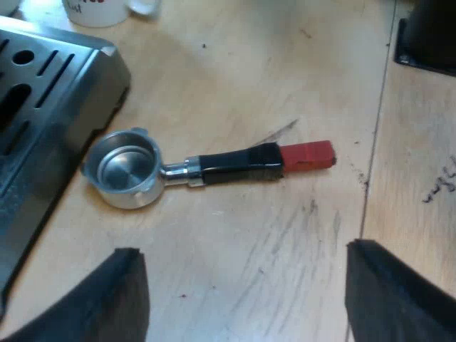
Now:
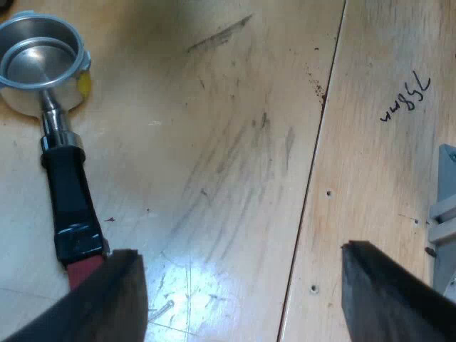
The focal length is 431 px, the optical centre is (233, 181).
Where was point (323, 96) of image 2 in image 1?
[365, 183]
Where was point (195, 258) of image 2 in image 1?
[255, 332]
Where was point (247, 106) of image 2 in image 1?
[297, 195]
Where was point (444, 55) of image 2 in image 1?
out of view
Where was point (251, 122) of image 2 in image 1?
[301, 208]
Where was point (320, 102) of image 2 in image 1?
[364, 189]
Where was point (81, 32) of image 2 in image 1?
[159, 144]
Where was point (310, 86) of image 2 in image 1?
[353, 175]
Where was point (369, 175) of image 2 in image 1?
[415, 253]
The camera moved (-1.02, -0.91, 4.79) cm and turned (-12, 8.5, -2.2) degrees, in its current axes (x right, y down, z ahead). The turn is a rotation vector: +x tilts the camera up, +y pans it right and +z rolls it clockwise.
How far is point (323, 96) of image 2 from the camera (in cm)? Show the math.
Same point in image 1: (365, 183)
Lens distortion: small
Without the rotation = (365, 183) rotated by (12, -8.5, 2.2) degrees = (301, 97)
Shift in x = 301 − 323 = -22 px
Pixels from centre = 301 − 233 = 68 px
Depth = (focal length × move right − pixels from centre × move ahead) / shift = (431 × (-1.02) − 68 × 4.79) / (-22) = (-439.62 − 325.72) / (-22) = -765.34 / (-22) = 34.8 cm
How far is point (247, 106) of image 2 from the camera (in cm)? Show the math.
Same point in image 1: (297, 195)
Lens distortion: small
Without the rotation = (297, 195) rotated by (12, -8.5, 2.2) degrees = (234, 105)
Shift in x = 234 − 247 = -13 px
Pixels from centre = 234 − 233 = 1 px
Depth = (focal length × move right − pixels from centre × move ahead) / shift = (431 × (-1.02) − 1 × 4.79) / (-13) = (-439.62 − 4.79) / (-13) = -444.41 / (-13) = 34.2 cm
